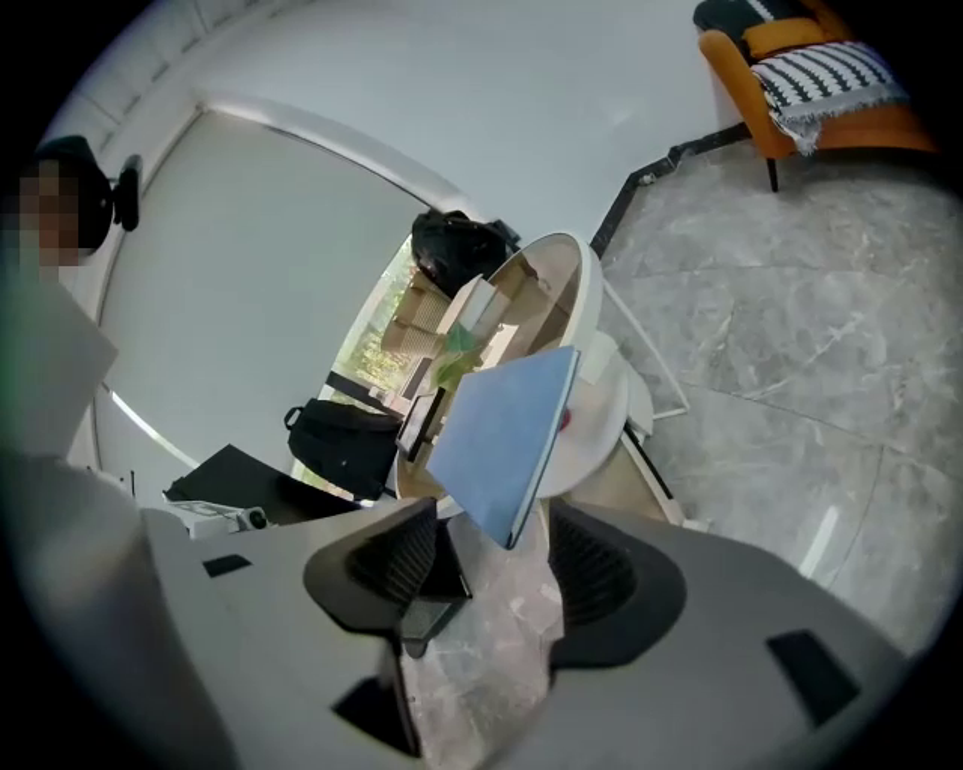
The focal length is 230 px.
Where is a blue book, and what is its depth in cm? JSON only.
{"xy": [489, 457], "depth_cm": 16.1}
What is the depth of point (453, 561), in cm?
84.4
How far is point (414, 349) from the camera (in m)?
0.902
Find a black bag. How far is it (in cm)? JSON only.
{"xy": [342, 442], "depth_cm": 82.0}
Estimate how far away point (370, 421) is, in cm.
87.7
